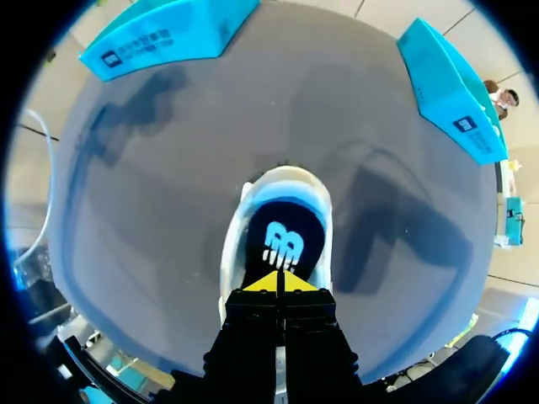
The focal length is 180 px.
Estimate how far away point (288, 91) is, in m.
0.223
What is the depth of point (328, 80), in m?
0.230
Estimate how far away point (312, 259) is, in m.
0.124
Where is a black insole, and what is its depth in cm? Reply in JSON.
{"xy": [274, 223], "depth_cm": 12.3}
